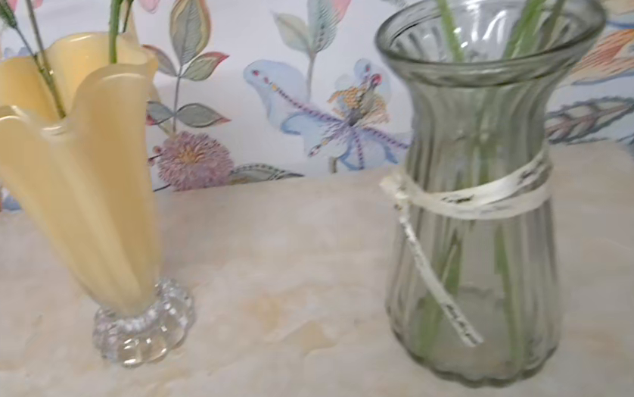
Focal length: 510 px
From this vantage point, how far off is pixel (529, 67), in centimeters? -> 25.6
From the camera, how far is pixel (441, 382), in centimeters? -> 38.1
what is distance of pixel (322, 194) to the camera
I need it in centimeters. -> 55.7
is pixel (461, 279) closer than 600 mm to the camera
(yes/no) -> yes
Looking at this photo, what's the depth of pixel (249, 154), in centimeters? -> 57.7
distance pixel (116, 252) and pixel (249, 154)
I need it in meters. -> 0.258
